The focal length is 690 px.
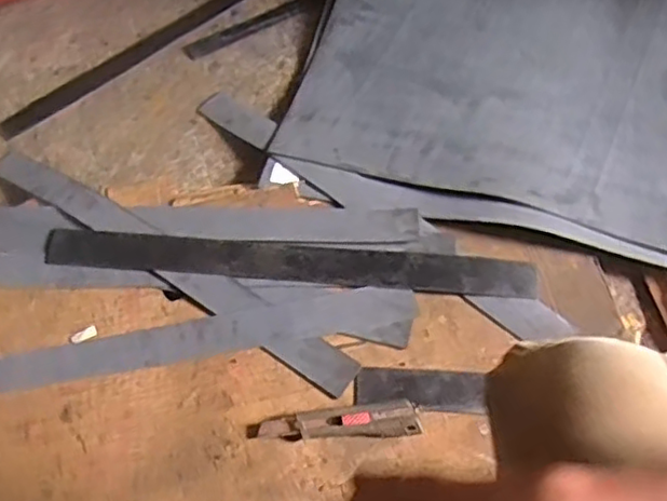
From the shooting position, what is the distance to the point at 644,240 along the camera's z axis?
0.864 m

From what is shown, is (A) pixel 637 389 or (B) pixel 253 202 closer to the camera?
(A) pixel 637 389

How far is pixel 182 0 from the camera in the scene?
1.137 metres

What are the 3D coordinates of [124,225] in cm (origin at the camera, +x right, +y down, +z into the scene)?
(-27.2, -3.3, 90.3)

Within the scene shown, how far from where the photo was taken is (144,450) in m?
0.784

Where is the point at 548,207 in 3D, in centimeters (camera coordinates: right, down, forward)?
(27.2, -5.4, 87.5)

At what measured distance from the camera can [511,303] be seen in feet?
2.738

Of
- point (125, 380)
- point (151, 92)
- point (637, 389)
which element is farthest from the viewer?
point (151, 92)

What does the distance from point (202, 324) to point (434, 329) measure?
283 millimetres

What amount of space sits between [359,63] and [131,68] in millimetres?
353

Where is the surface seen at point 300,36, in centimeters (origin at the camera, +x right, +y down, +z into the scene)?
(-5.2, -33.8, 109.1)

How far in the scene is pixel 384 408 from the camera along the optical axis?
78.3 centimetres

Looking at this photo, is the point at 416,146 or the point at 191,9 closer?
the point at 416,146

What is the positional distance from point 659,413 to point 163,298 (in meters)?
0.630

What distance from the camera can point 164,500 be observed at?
76.2 cm

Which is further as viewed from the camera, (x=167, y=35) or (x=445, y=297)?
(x=167, y=35)

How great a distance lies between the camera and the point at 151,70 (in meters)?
1.061

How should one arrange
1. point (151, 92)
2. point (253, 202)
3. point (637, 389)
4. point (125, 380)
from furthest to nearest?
point (151, 92)
point (253, 202)
point (125, 380)
point (637, 389)

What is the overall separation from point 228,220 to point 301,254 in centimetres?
10.9

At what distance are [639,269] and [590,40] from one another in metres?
0.388

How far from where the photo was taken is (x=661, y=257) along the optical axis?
2.780ft

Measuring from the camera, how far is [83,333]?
0.848m

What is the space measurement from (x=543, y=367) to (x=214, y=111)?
740 mm
